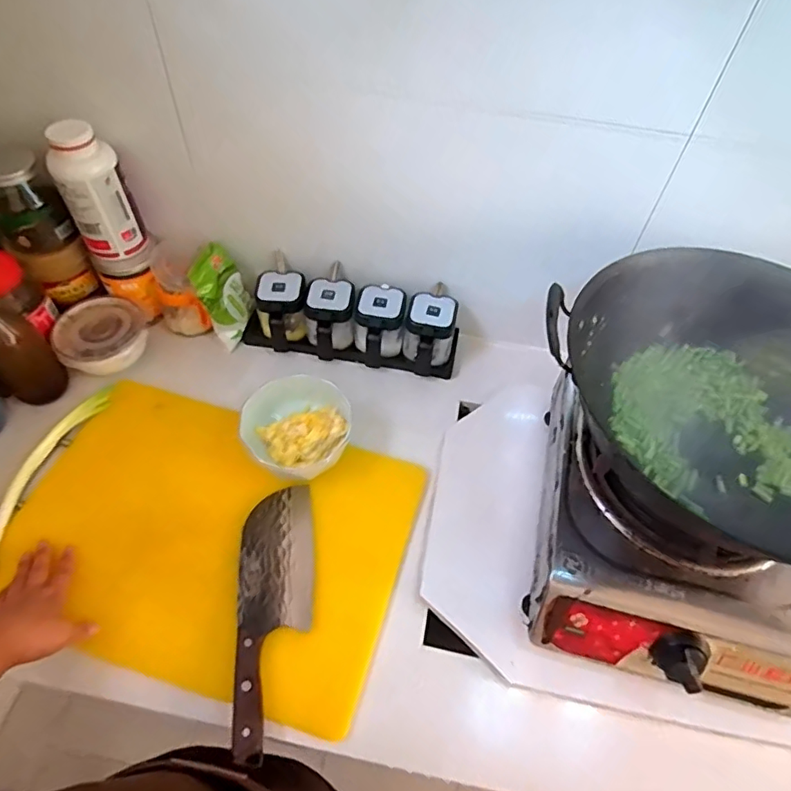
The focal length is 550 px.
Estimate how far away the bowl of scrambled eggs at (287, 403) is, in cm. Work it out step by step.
Opposite edges: (239, 427), (350, 427)
Real size across the line of sight ≈ 14.9 cm
Apparent size = 350 - 239 = 111 px
Distance = focal length × real size / apparent size = 550 × 14.9 / 111 = 73.8 cm
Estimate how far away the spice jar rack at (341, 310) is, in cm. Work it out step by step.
Opposite edges: (253, 295), (458, 333)
Real size across the line of sight ≈ 32.1 cm
Apparent size = √((458 - 253)² + (333 - 295)²) = 208 px
Distance = focal length × real size / apparent size = 550 × 32.1 / 208 = 84.9 cm
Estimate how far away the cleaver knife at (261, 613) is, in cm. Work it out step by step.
Opposite edges: (268, 494), (257, 766)
Real size across the line of sight ≈ 30.7 cm
Apparent size = √((268 - 257)² + (766 - 494)²) = 272 px
Distance = focal length × real size / apparent size = 550 × 30.7 / 272 = 62.1 cm
